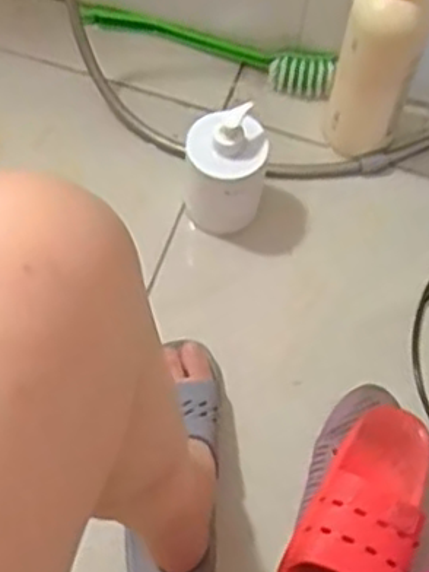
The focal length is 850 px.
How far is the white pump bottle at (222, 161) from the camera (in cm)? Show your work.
Edges: (226, 109), (225, 237)
Real span parallel to the image plane ≈ 13.3 cm
Span in pixels = √((226 − 225)² + (237 − 109)²) = 128 px
Distance from the camera = focal length × real span ÷ span in pixels = 850 × 13.3 ÷ 128 = 88.3 cm
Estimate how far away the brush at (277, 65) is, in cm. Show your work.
Edges: (83, 23), (333, 76)
Real span parallel to the image plane ≈ 30.8 cm
Span in pixels = √((333 − 83)² + (76 − 23)²) = 256 px
Distance from the camera = focal length × real span ÷ span in pixels = 850 × 30.8 ÷ 256 = 102.3 cm
